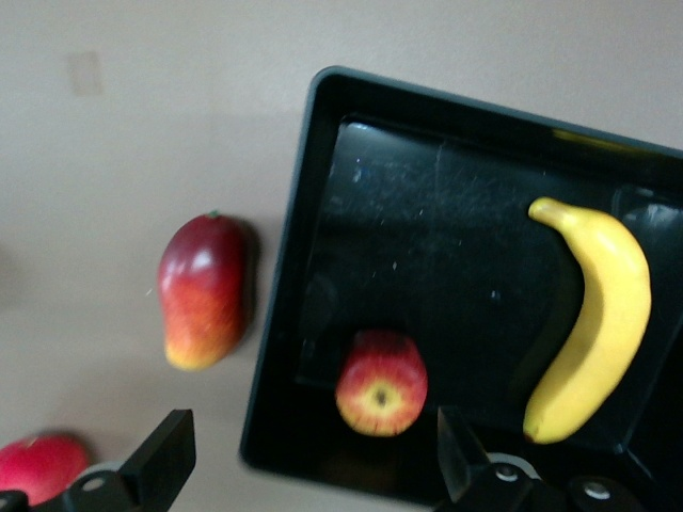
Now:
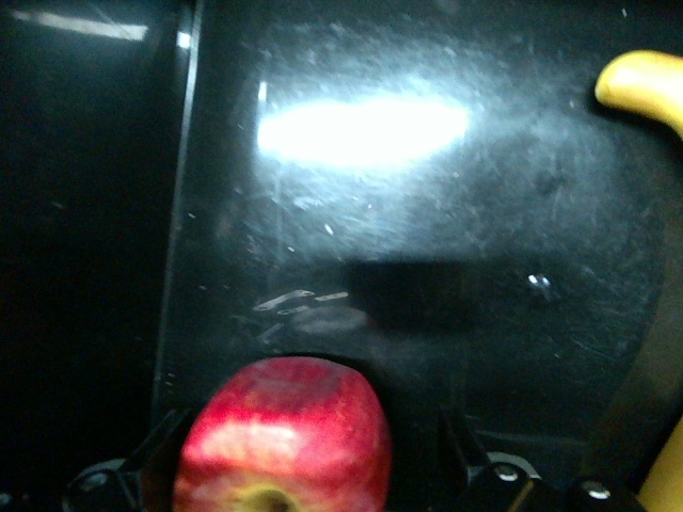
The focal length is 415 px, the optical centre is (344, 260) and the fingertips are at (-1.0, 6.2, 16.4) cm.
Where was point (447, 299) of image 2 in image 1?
[450, 302]
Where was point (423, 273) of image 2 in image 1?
[439, 290]
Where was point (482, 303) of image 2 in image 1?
[467, 305]
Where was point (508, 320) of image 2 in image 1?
[478, 313]
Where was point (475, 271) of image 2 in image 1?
[465, 290]
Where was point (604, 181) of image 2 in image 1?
[529, 250]
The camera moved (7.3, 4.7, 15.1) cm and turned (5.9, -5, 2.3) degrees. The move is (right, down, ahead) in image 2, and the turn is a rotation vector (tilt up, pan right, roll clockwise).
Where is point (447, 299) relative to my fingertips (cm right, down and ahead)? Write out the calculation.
Match in image 1: (450, 302)
Lens distortion: small
Without the rotation = (450, 302) rotated by (-5.9, 5, -2.3) degrees = (494, 342)
Shift in x = 494 − 447 = 47 px
Pixels from centre = 494 − 344 = 150 px
Depth = (focal length × move right − pixels from centre × move ahead) / shift = (415 × 7.3 − 150 × 15.1) / 47 = (3029.5 − 2265) / 47 = 764.5 / 47 = 16.3 cm
Right of the camera = (x − centre x) × depth / focal length = (447 − 344) × 16.3 / 415 = 4.0 cm
Down from the camera = (y − centre y) × depth / focal length = (299 − 260) × 16.3 / 415 = 1.5 cm
Offset = (right, down, depth) − fingertips = (4.0, 1.5, 16.3) − (-1.0, 6.2, 16.4) = (5.0, -4.7, -0.1) cm
Between the fingers? no
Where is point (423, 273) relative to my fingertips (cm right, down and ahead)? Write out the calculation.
Match in image 1: (439, 290)
Lens distortion: small
Without the rotation = (439, 290) rotated by (-5.9, 5, -2.3) degrees = (482, 330)
Shift in x = 482 − 423 = 59 px
Pixels from centre = 482 − 344 = 138 px
Depth = (focal length × move right − pixels from centre × move ahead) / shift = (415 × 7.3 − 138 × 15.1) / 59 = (3029.5 − 2083.8) / 59 = 945.7 / 59 = 16.0 cm
Right of the camera = (x − centre x) × depth / focal length = (423 − 344) × 16.0 / 415 = 3.0 cm
Down from the camera = (y − centre y) × depth / focal length = (273 − 260) × 16.0 / 415 = 0.5 cm
Offset = (right, down, depth) − fingertips = (3.0, 0.5, 16.0) − (-1.0, 6.2, 16.4) = (4.0, -5.7, -0.4) cm
Between the fingers? no
